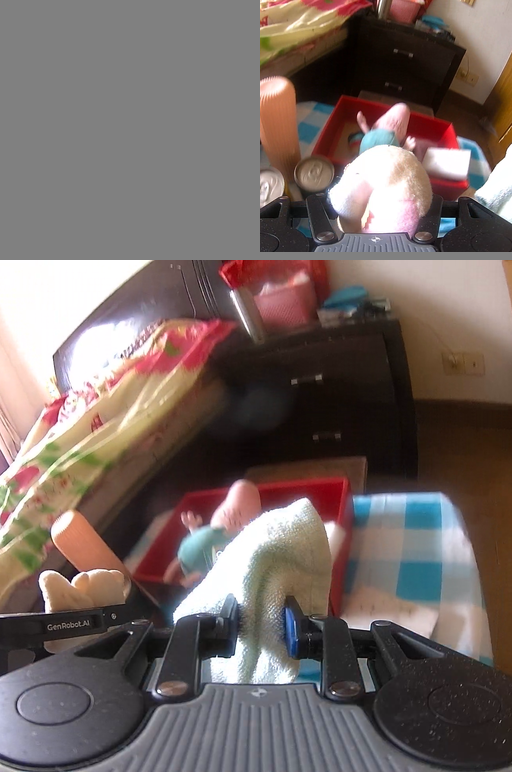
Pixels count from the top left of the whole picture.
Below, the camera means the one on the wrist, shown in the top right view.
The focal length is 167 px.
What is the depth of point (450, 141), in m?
0.366
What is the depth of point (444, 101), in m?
1.144
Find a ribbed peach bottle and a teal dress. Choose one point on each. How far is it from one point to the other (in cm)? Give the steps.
Ribbed peach bottle: pixel (274, 118), depth ≈ 15.9 cm
Teal dress: pixel (387, 130), depth ≈ 30.0 cm
Gap across the image ≈ 13.3 cm
Depth gap = 30.0 - 15.9 = 14.1 cm
Distance = √(gap across the image² + depth gap²) = √(13.3² + 14.1²) = 19.4 cm
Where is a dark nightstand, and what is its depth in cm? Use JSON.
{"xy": [405, 58], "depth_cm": 67.2}
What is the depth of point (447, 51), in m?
0.592
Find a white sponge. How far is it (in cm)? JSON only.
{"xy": [447, 163], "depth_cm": 29.1}
